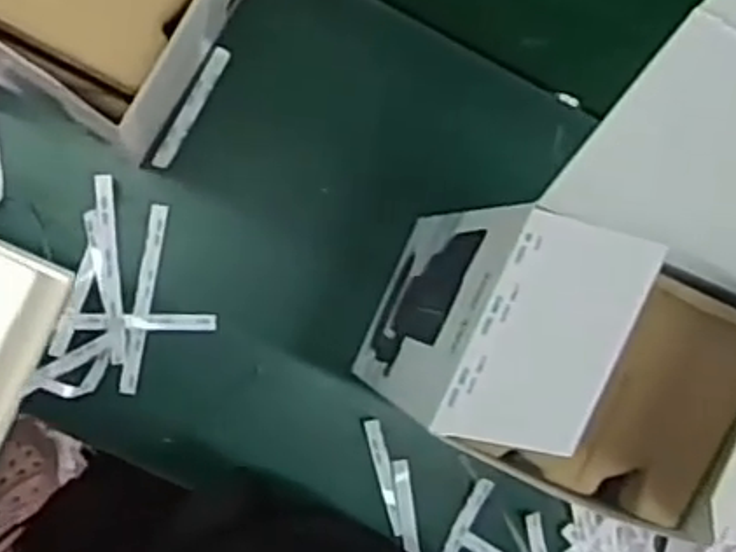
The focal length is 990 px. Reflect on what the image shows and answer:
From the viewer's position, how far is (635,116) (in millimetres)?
397

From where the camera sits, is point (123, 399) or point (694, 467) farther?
point (123, 399)

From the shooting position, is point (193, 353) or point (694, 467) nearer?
point (694, 467)

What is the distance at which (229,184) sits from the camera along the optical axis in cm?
65.0

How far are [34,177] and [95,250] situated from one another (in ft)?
0.198

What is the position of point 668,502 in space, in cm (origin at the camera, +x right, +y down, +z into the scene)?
(14.2, 10.8, 47.7)

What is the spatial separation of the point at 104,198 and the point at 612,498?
0.357m

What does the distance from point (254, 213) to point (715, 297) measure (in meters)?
0.312

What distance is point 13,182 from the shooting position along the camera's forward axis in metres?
0.629

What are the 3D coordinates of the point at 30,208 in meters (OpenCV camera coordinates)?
(-0.217, -0.043, 0.630)

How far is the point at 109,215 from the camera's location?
25.00 inches

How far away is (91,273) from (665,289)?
0.363 m

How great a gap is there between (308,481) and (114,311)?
0.558 ft

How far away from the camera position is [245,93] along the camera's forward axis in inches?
25.45

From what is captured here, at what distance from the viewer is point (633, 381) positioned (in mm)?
468

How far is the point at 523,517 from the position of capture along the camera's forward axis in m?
0.688

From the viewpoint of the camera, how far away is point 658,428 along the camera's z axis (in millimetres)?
473

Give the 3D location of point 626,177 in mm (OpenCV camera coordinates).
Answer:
(105, -40, 412)

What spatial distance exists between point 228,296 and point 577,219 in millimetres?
291

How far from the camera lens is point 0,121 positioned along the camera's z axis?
629 mm
